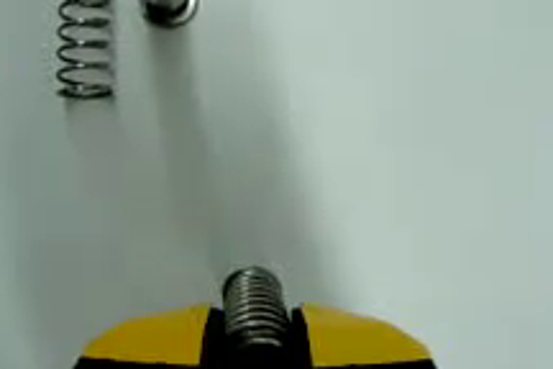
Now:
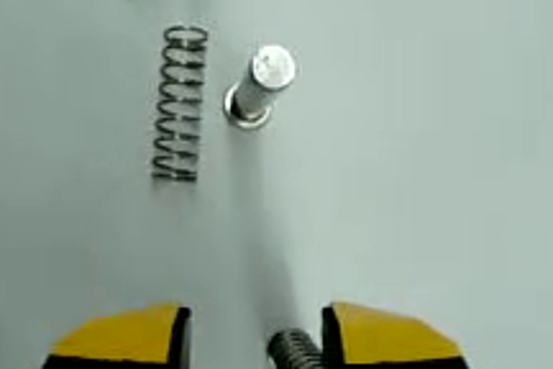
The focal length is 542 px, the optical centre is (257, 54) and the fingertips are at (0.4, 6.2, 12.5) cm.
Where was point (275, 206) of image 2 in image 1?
[215, 122]
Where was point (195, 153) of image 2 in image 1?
[108, 62]
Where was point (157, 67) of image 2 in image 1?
out of view
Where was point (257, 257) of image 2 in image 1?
[197, 185]
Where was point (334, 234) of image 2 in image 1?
[298, 168]
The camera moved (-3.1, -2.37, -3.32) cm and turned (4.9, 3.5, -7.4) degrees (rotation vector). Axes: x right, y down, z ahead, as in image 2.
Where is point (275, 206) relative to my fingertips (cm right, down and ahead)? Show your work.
Same point in image 1: (215, 122)
Lens distortion: small
Without the rotation = (215, 122) rotated by (-4.9, -3.5, 7.4) degrees = (169, 162)
Disparity in x = 169 - 275 = -106 px
Pixels from centre = 169 - 257 = -88 px
Depth = (focal length * move right - pixels from centre * move ahead) / disparity = (542 * (-3.1) - (-88) * (-3.32)) / (-106) = (-1680.2 - 292.16) / (-106) = -1972.36 / (-106) = 18.6 cm
Right of the camera = (x - centre x) * depth / focal length = (275 - 257) * 18.6 / 542 = 0.6 cm
Down from the camera = (y - centre y) * depth / focal length = (206 - 54) * 18.6 / 542 = 5.2 cm
Offset = (right, down, depth) - fingertips = (0.6, 5.2, 18.6) - (0.4, 6.2, 12.5) = (0.2, -1.0, 6.1) cm
Is that point where the fingertips would close? no
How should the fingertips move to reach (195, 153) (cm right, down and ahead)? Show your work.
Same point in image 1: (108, 62)
Lens distortion: small
Without the rotation = (108, 62) rotated by (-4.9, -3.5, 7.4) degrees = (68, 87)
Disparity in x = 68 - 195 = -127 px
Pixels from centre = 68 - 257 = -189 px
Depth = (focal length * move right - pixels from centre * move ahead) / disparity = (542 * (-3.1) - (-189) * (-3.32)) / (-127) = (-1680.2 - 627.48) / (-127) = -2307.68 / (-127) = 18.2 cm
Right of the camera = (x - centre x) * depth / focal length = (195 - 257) * 18.2 / 542 = -2.1 cm
Down from the camera = (y - centre y) * depth / focal length = (153 - 54) * 18.2 / 542 = 3.3 cm
Offset = (right, down, depth) - fingertips = (-2.1, 3.3, 18.2) - (0.4, 6.2, 12.5) = (-2.5, -2.9, 5.7) cm
Is that point where the fingertips would close? no
